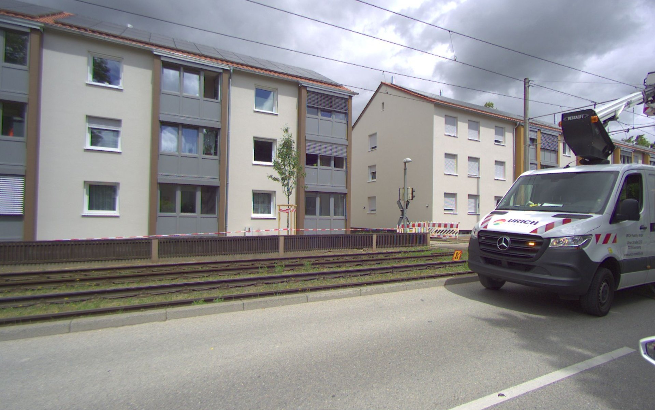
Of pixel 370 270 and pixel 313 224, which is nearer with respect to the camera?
pixel 370 270

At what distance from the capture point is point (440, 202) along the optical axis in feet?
76.3

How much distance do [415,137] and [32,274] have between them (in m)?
21.9

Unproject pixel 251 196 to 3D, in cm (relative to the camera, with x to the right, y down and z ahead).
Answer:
(-410, -56, 1760)

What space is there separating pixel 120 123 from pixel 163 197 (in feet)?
12.0

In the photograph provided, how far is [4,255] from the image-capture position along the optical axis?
27.8 feet

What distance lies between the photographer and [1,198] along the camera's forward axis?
12265 mm

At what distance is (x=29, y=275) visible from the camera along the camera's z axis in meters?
8.04

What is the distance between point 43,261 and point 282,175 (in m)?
8.45

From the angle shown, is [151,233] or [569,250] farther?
[151,233]

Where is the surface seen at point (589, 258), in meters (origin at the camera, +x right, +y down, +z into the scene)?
(3.69, 0.70, 4.78)

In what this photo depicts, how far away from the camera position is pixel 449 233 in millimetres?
20789

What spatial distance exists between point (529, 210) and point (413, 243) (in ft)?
30.8

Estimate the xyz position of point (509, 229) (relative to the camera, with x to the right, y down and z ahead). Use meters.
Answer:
(2.79, 0.32, 5.23)

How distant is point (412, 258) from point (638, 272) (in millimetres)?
5973

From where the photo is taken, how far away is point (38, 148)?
13.1 meters

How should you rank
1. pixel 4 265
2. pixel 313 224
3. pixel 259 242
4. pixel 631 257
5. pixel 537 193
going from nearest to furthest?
pixel 631 257, pixel 537 193, pixel 4 265, pixel 259 242, pixel 313 224

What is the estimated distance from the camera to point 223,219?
16292 millimetres

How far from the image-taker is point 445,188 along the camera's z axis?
23.5 metres

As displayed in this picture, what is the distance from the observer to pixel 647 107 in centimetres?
987

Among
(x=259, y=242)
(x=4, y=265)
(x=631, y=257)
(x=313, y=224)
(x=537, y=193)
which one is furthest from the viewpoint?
(x=313, y=224)

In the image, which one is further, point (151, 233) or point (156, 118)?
point (156, 118)

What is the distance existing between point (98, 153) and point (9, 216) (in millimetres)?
3674
